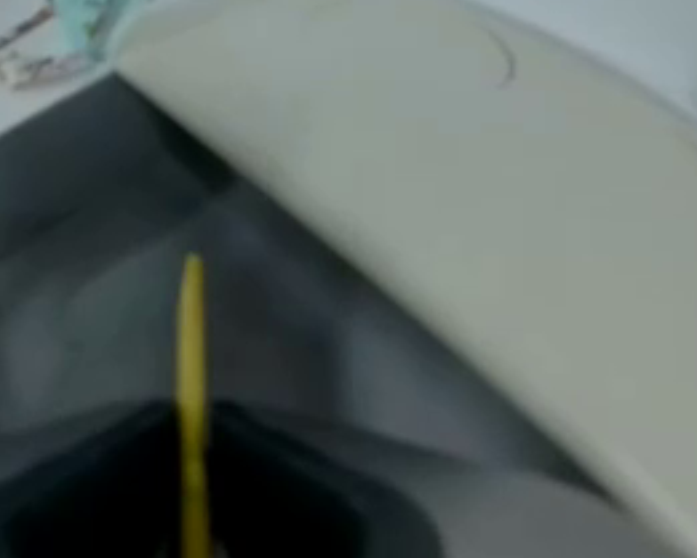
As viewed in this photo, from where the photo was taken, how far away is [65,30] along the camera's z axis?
0.190 metres

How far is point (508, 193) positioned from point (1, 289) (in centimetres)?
17.4

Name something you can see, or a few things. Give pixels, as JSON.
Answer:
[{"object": "thin yellow stick", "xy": [188, 407]}]

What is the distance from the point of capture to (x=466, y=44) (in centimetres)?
13.9

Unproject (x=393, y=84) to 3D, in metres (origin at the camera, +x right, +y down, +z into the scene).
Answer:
(0.017, -0.058, 0.119)

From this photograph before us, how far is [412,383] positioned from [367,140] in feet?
0.261

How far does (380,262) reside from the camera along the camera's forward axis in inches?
3.52

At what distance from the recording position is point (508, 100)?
0.409ft

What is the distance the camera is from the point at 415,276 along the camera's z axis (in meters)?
0.088

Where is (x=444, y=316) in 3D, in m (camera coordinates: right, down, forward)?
(0.019, 0.008, 0.086)

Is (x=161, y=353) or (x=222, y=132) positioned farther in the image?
(x=161, y=353)

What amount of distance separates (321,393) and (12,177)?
13.2 centimetres

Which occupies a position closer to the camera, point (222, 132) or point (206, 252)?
point (222, 132)

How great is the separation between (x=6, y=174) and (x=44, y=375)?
74mm

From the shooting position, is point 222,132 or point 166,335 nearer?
point 222,132

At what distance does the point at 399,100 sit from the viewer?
0.115 m

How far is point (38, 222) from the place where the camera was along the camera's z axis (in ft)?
0.410

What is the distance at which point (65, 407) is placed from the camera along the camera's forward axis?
10.4 cm
